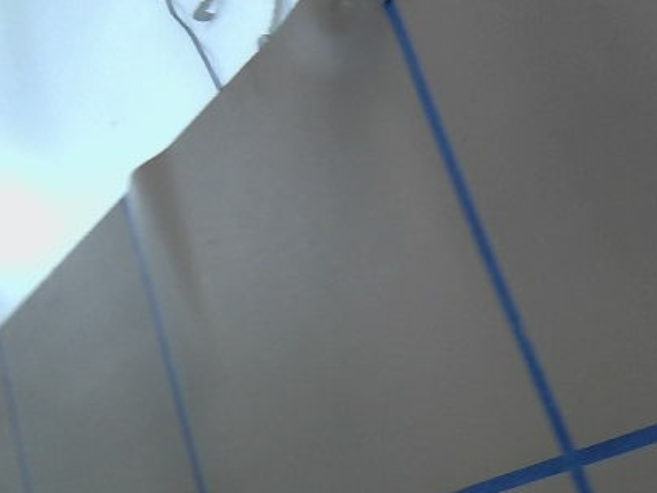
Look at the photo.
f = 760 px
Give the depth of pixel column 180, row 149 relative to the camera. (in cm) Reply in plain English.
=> About 75.2 cm from the camera.
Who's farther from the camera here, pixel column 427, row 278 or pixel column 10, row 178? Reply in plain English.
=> The farther one is pixel column 10, row 178.
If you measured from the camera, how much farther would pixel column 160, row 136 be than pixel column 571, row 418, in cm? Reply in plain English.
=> Just about 54.2 cm.
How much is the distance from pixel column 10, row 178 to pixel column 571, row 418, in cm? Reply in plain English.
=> It's about 111.9 cm.
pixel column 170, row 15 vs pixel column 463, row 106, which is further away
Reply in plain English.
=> Pixel column 170, row 15 is deeper.
